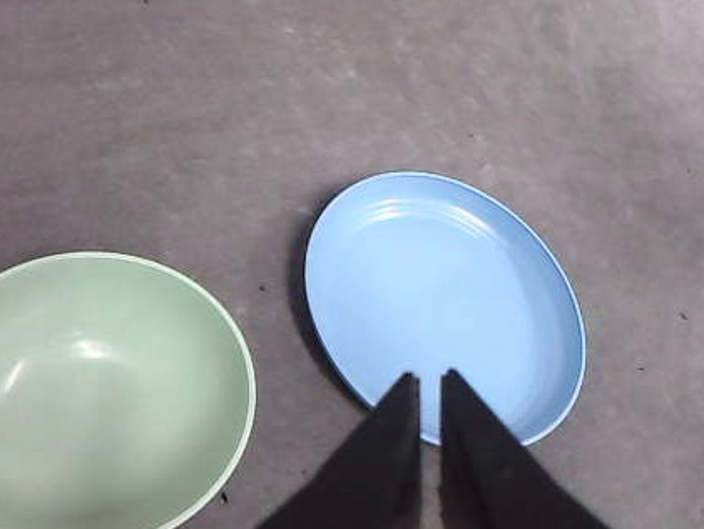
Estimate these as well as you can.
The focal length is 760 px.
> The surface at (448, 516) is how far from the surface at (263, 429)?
32.1 cm.
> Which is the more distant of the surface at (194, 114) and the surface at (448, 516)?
The surface at (194, 114).
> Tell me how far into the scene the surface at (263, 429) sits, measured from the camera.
42.9 cm.
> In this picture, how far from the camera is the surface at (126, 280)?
39.6 cm.
